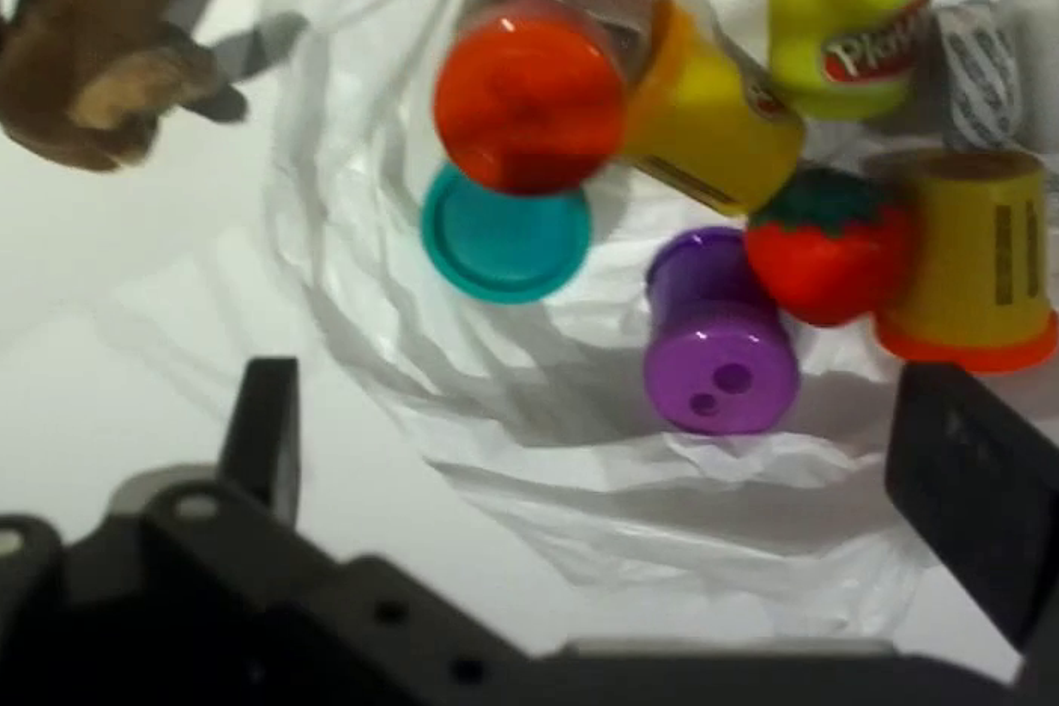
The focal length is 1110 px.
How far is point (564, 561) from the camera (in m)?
0.35
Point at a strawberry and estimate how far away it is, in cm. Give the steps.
Pixel: (830, 254)
Edges: (806, 322), (850, 174)
Apparent size = √((850 - 806)² + (322 - 174)²) = 154 px
Actual size ≈ 4.6 cm
Distance = focal length × actual size / apparent size = 1110 × 4.6 / 154 = 33.2 cm
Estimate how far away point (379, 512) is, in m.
0.48
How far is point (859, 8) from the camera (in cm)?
28.6
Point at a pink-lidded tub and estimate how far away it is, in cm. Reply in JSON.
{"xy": [853, 6], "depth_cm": 28.6}
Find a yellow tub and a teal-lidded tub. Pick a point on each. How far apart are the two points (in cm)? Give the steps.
Yellow tub: at (718, 118), depth ≈ 31.3 cm
Teal-lidded tub: at (509, 234), depth ≈ 33.3 cm
Difference in the image plane ≈ 6.6 cm
Depth difference = 33.3 - 31.3 = 2.0 cm
Total distance = √(difference in the image plane² + depth difference²) = √(6.6² + 2.0²) = 6.9 cm
